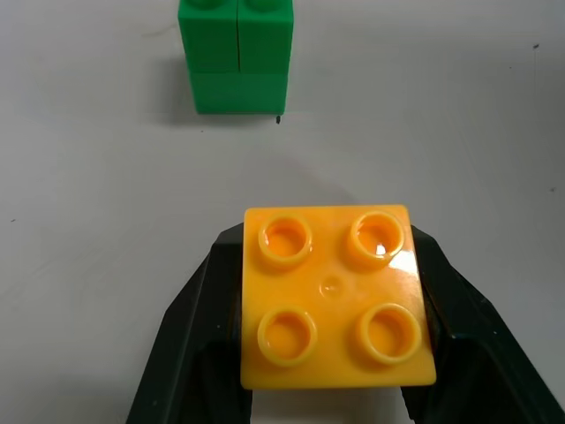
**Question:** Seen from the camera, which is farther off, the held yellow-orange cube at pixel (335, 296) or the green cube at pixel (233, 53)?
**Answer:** green cube

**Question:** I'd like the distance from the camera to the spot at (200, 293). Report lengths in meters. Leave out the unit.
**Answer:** 0.067

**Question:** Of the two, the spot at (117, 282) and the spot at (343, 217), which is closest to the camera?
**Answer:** spot at (343, 217)

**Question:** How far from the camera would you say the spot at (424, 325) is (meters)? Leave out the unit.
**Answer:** 0.064

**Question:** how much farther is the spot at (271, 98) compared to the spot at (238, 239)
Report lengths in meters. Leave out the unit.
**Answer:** 0.035

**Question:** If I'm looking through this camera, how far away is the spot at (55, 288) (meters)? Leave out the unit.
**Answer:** 0.095

